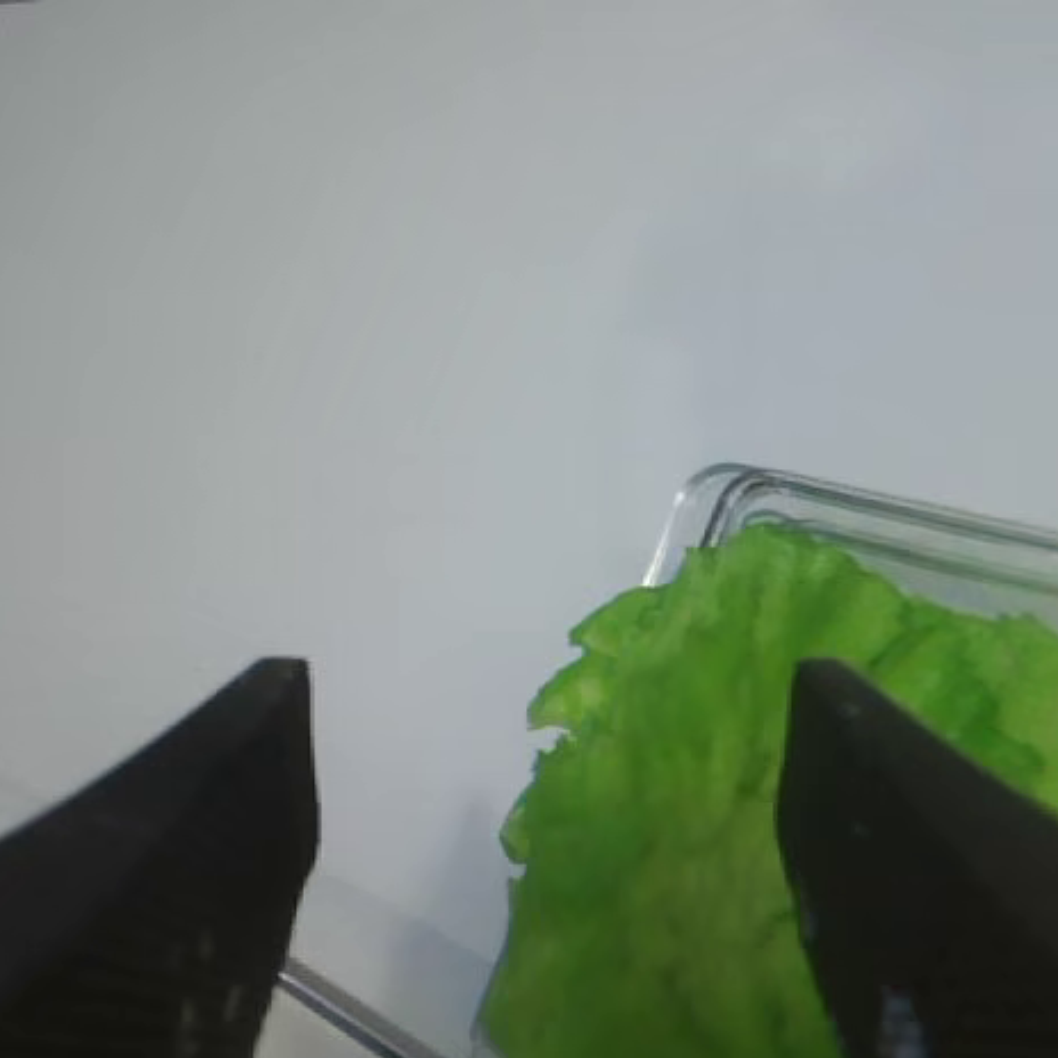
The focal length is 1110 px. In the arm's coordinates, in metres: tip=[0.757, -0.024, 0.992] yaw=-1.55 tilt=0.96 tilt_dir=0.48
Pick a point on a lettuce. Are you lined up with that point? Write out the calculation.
Lettuce: at (653, 974)
Spot straight below the gripper: (922, 890)
Offset right in the picture ≈ -0.025 m
Offset up in the picture ≈ -0.019 m
Picture right, in the arm's axes = (cos(yaw), sin(yaw)) = (cos(-1.55), sin(-1.55)) = (0.021, -1.000)
Picture up, in the arm's axes = (-sin(yaw), cos(yaw)) = (1.000, 0.021)
Move = offset right * picture right + offset up * picture up = -0.025 * (0.021, -1.000) + (-0.019) * (1.000, 0.021) = (-0.020, 0.025) m
New position = tip + move = (0.757, -0.024) + (-0.020, 0.025) = (0.737, 0.001) m
Length of the move = sqrt((-0.020)^2 + 0.025^2) = 0.032 m
Lined up (within 0.02 m)? 0.032 >= 0.02, so no
